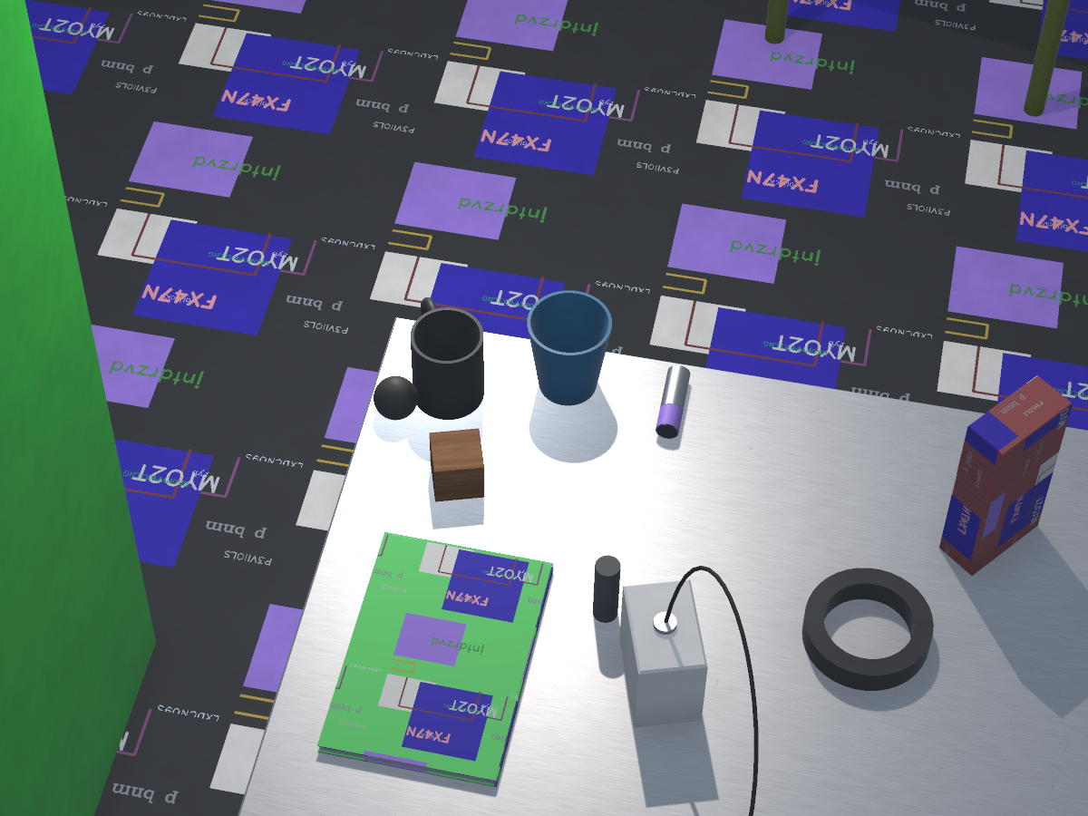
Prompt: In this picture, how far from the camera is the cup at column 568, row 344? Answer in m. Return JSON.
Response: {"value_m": 2.26}

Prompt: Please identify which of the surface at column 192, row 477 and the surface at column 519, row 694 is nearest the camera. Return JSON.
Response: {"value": "surface at column 519, row 694"}

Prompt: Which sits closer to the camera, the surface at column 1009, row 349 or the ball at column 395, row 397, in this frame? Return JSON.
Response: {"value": "ball at column 395, row 397"}

